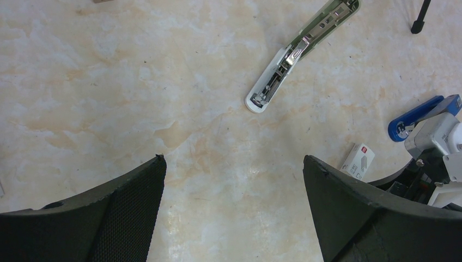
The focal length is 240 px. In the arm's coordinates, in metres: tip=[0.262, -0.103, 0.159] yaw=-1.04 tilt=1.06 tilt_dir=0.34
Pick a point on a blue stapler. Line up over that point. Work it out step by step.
Blue stapler: pixel (440, 105)
Going straight down, the gripper lands at: (197, 165)
Offset right in the image ~ 0.402 m
Offset up in the image ~ 0.102 m
Image right, in the arm's axes = (cos(yaw), sin(yaw)) = (cos(-1.04), sin(-1.04)) = (0.506, -0.862)
Image up, in the arm's axes = (-sin(yaw), cos(yaw)) = (0.862, 0.506)
Move = offset right * image right + offset up * image up = 0.402 * (0.506, -0.862) + 0.102 * (0.862, 0.506) = (0.291, -0.295) m
Goal = tip + move = (0.262, -0.103) + (0.291, -0.295) = (0.553, -0.398) m
Distance to move = sqrt(0.291**2 + (-0.295)**2) = 0.414 m
Lined up before moving (within 0.02 m)? 0.414 >= 0.02, so no
